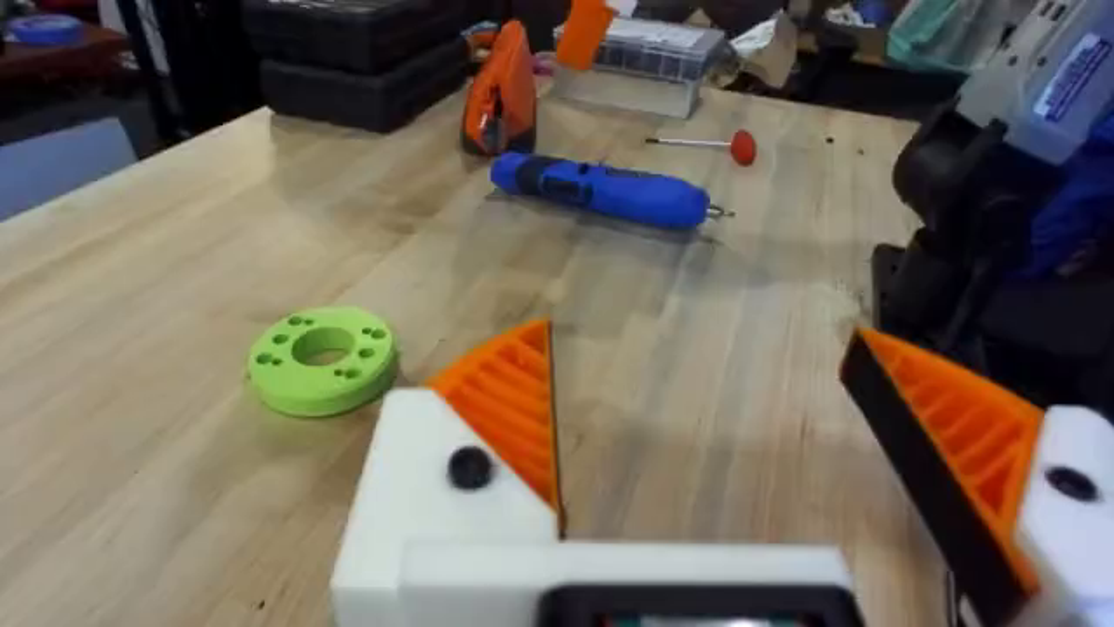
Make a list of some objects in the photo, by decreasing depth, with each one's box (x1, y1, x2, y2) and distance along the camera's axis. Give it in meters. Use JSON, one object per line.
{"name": "blue tape roll", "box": [9, 14, 82, 45], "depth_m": 1.272}
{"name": "orange tool", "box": [646, 129, 757, 165], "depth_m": 0.716}
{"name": "black plastic case", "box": [261, 37, 470, 132], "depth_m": 0.697}
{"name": "orange tool", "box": [461, 21, 536, 155], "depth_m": 0.653}
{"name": "blue electric screwdriver", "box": [491, 152, 733, 230], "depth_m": 0.555}
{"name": "green plastic ring", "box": [247, 307, 399, 418], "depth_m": 0.415}

